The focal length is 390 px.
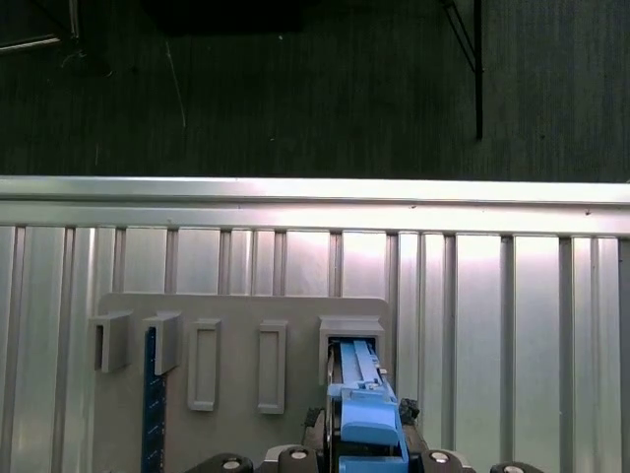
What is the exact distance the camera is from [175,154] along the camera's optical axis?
42.92 inches

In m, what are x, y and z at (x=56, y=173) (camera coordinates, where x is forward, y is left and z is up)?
(1.115, 0.748, 0.194)

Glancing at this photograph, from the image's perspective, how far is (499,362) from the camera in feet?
0.865

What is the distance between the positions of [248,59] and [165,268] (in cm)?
98.6

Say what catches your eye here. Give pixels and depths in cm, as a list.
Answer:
- disk [363, 415]: 10.0 cm
- blue strip [151, 395]: 24.6 cm
- holder [247, 326]: 26.4 cm

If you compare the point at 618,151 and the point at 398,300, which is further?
the point at 618,151

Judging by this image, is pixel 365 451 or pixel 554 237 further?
pixel 554 237

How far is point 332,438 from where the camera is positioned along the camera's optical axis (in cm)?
10.2

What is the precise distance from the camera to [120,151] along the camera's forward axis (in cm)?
110.2

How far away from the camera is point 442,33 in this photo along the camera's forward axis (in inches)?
42.61

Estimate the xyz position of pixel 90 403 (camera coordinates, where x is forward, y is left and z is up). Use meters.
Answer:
(0.274, 0.160, -0.116)

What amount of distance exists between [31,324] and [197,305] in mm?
126

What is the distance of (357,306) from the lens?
0.866ft

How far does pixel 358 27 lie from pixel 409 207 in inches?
39.81

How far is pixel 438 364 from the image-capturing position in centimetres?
26.6

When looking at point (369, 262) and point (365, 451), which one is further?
point (369, 262)

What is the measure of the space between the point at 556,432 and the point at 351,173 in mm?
855

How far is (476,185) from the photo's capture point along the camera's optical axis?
0.888ft
